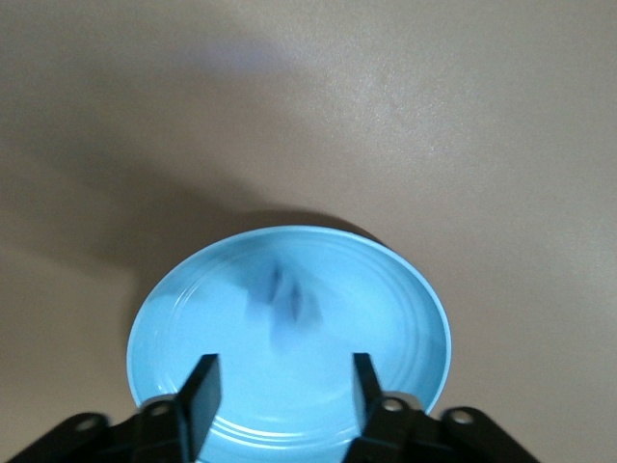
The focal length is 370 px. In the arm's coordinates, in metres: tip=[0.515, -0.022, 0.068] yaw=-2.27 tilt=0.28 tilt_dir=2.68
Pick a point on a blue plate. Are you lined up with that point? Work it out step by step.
Blue plate: pixel (283, 301)
Going straight down, the gripper lands at: (283, 293)
Error right in the image ≈ 0.000 m
Error up in the image ≈ -0.006 m
Image right, in the arm's axes = (cos(yaw), sin(yaw)) = (cos(-2.27), sin(-2.27)) = (-0.644, -0.765)
Image up, in the arm's axes = (-sin(yaw), cos(yaw)) = (0.765, -0.644)
Move = error right × image right + error up × image up = 0.000 × (-0.644, -0.765) + (-0.006) × (0.765, -0.644) = (-0.005, 0.004) m
Goal = tip + move = (0.515, -0.022) + (-0.005, 0.004) = (0.510, -0.018) m
Distance to move = √((-0.005)² + 0.004²) = 0.006 m
Lined up (within 0.02 m)? 0.006 < 0.02, so yes
